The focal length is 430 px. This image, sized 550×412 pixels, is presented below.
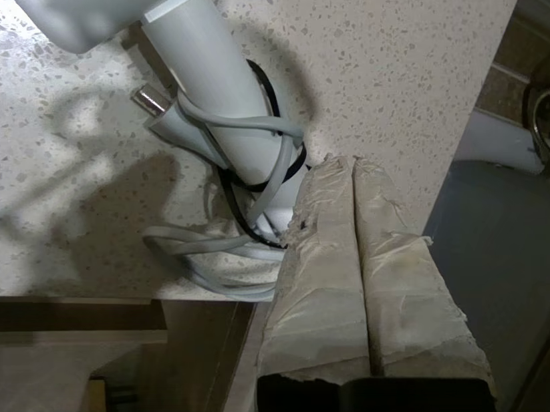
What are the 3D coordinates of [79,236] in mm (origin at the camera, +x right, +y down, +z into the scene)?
(-113, 18, 260)

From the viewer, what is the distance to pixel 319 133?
293 mm

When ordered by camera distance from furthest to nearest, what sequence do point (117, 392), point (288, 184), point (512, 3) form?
point (117, 392)
point (512, 3)
point (288, 184)

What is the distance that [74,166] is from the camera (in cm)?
24.5

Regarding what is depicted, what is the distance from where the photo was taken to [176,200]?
275 millimetres

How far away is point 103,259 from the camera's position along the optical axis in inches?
10.66

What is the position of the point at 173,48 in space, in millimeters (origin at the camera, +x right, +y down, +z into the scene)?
(-47, -73, 202)

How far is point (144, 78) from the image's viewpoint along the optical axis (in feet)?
0.795

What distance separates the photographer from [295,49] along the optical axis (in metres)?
0.265

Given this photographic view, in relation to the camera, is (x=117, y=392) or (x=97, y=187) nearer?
(x=97, y=187)

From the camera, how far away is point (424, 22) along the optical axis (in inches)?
11.44

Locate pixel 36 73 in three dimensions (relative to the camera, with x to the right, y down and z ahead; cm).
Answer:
(-11.8, -6.6, 22.3)

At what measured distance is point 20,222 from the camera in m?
0.243

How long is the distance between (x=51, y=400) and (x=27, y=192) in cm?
130.6

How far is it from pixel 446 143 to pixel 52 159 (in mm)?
278

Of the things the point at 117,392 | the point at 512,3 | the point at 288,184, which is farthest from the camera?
the point at 117,392

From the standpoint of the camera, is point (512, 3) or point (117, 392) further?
point (117, 392)

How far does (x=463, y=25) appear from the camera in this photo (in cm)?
30.4

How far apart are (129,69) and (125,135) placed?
0.036 m

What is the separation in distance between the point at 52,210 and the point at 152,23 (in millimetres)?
120

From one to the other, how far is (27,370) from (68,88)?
1.285 meters

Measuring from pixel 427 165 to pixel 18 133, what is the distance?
0.278 metres
